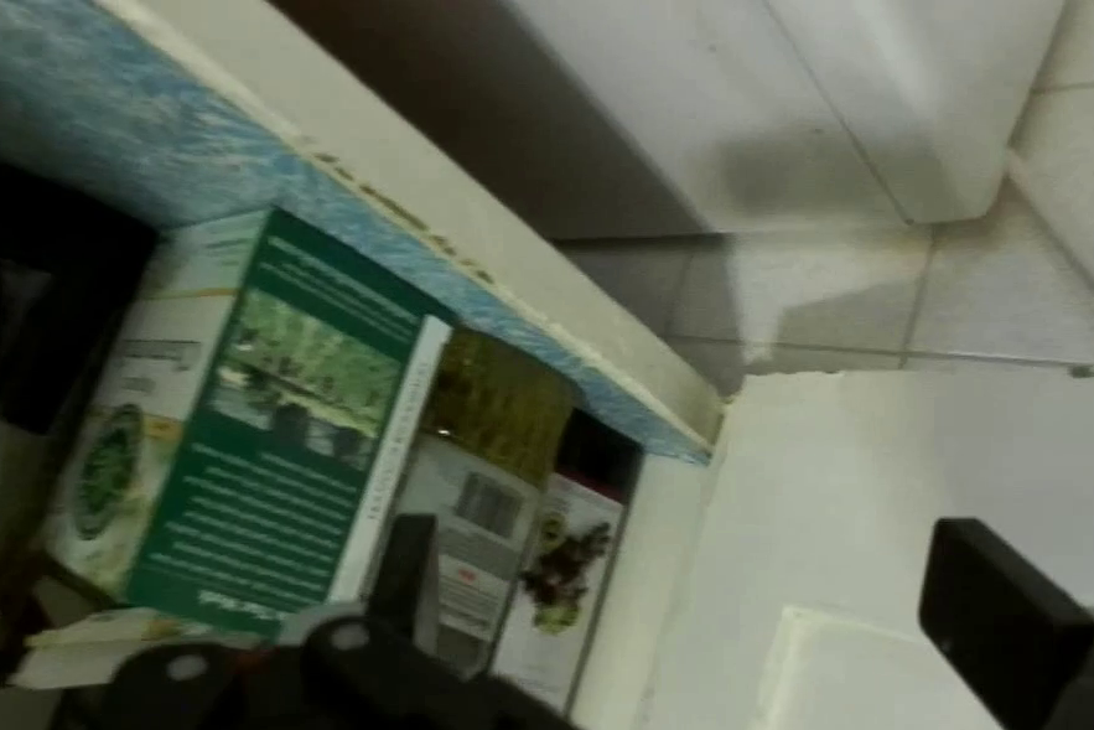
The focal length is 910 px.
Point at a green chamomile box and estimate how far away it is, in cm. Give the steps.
Pixel: (236, 460)
Edge pixels: (180, 618), (324, 234)
Size in pixels = sqrt((324 - 180)^2 + (618 - 234)^2) = 410 px
Physical size: about 11.2 cm
Depth = focal length * physical size / size in pixels = 910 * 11.2 / 410 = 24.9 cm
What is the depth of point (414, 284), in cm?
27.7
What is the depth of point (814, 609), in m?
0.277
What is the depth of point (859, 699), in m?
0.262
